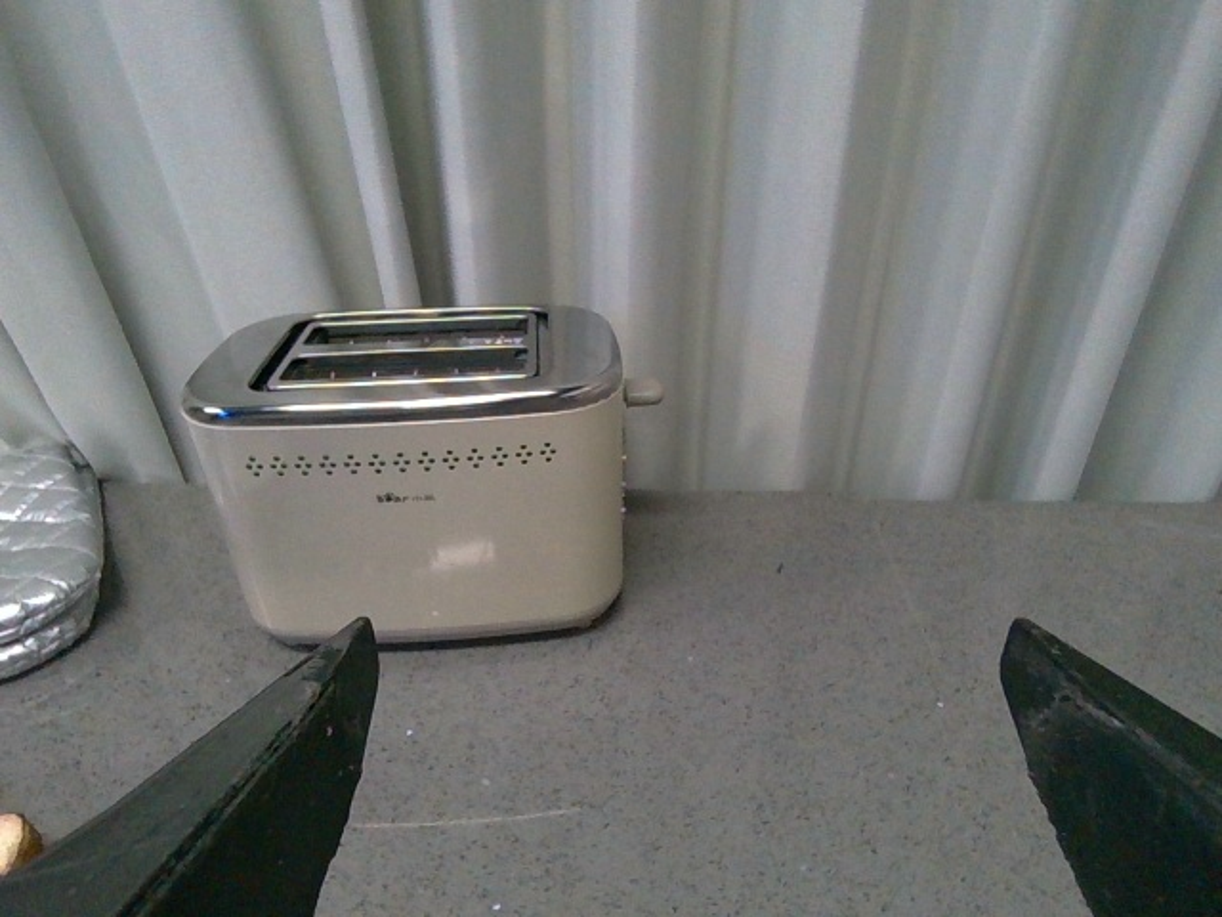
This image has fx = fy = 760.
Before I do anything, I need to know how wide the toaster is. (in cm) 24.1
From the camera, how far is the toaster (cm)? 42.2
